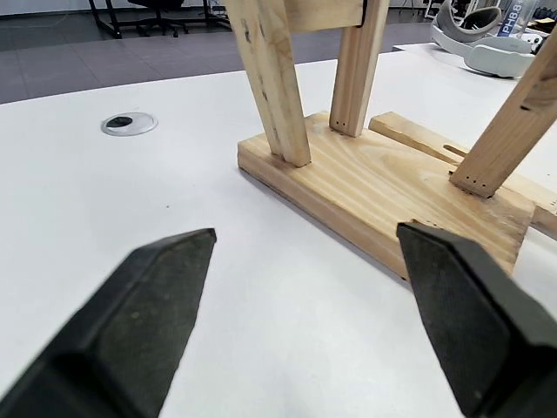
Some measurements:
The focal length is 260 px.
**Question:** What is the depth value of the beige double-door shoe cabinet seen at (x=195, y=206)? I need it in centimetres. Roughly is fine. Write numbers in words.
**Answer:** beige double-door shoe cabinet not found

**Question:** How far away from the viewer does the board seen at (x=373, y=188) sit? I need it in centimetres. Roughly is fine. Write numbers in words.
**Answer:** twenty-three centimetres

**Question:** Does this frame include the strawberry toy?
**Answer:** no

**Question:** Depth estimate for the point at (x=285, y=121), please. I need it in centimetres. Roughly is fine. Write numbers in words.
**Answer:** twenty-one centimetres

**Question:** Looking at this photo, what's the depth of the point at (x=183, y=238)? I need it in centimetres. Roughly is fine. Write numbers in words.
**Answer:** eight centimetres

